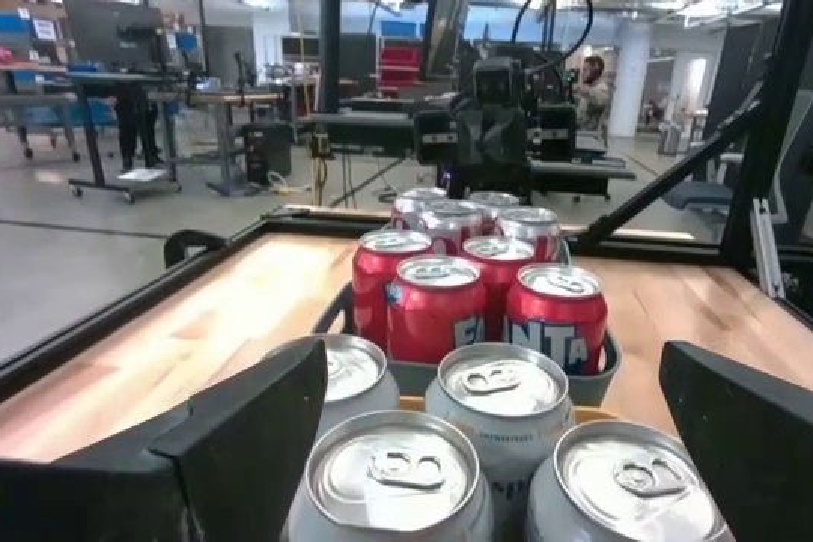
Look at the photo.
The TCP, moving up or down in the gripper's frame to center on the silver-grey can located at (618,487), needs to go 6.6 cm down.
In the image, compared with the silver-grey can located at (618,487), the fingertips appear higher.
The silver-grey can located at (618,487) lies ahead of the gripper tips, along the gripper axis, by 3.2 cm.
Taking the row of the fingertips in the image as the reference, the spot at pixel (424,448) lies below it.
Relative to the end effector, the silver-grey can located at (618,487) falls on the right.
